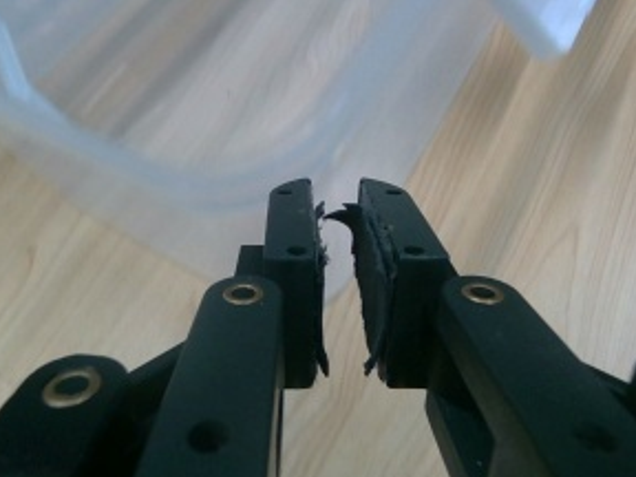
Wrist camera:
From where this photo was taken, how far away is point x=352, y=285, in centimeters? Approx. 20.3 cm
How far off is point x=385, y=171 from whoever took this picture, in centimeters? Approx. 22.9 cm
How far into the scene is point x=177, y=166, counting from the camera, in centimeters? Approx. 25.1 cm
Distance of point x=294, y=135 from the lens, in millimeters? Approx. 249 mm
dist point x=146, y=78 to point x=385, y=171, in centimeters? Approx. 16.4 cm
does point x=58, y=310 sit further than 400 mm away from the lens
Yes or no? No
